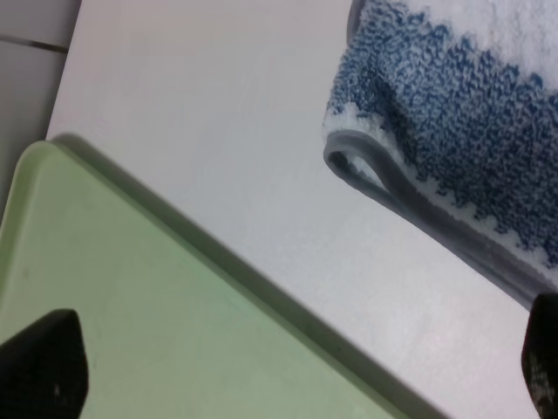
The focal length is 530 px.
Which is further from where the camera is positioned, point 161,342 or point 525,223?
point 161,342

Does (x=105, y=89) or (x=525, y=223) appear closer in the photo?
(x=525, y=223)

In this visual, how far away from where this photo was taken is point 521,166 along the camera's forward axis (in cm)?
16.0

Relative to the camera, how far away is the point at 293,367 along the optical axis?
246mm

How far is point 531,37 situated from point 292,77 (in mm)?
108

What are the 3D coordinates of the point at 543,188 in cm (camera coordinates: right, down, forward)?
(7.6, -0.8, 15.7)

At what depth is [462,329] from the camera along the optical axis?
20.4 cm

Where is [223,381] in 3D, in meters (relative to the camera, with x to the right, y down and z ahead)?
(-0.031, 0.085, 0.269)

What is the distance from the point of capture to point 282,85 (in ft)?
0.79

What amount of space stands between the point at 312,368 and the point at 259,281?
0.155 ft

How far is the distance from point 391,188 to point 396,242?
0.05m

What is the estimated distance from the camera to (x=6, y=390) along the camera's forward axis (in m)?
0.09

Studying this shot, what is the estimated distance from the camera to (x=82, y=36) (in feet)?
1.03

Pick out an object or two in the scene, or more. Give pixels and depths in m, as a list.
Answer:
- towel (453,240): 0.172 m

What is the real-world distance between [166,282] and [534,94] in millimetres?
202

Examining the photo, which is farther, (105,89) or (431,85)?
(105,89)

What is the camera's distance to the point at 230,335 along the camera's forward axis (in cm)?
26.4

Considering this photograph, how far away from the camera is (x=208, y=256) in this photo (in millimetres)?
272
